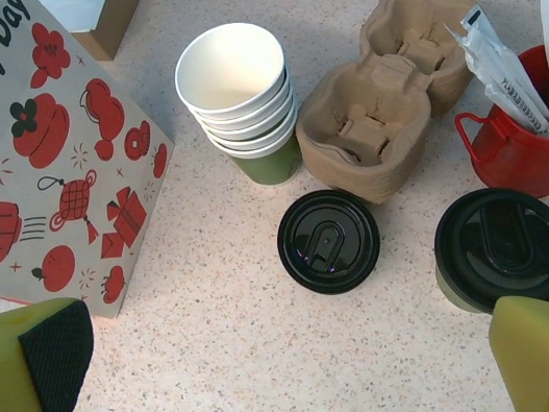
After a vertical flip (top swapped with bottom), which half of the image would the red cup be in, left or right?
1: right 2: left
1
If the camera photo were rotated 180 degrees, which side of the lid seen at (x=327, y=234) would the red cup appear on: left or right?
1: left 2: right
1
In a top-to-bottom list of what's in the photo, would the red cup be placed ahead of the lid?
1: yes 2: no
1
